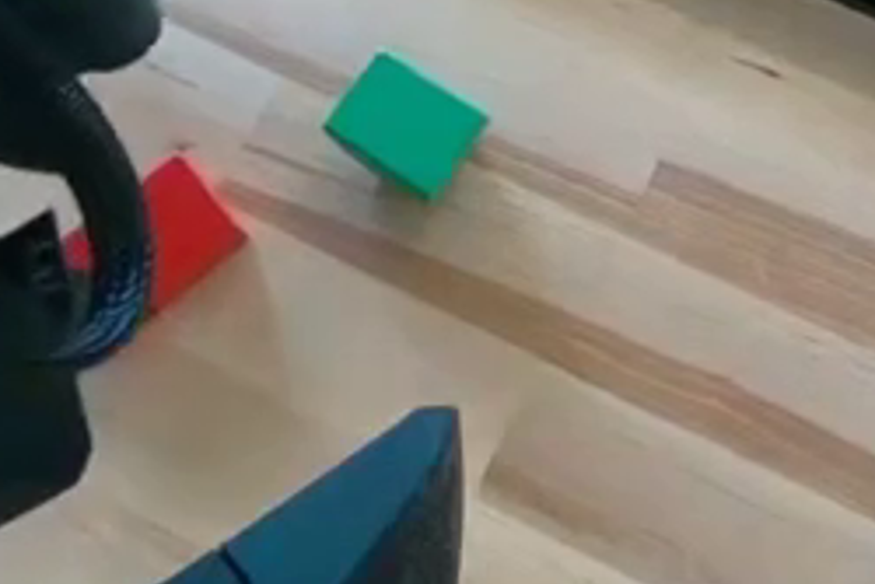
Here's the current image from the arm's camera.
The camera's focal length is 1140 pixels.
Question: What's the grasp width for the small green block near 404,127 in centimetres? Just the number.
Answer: 3.9

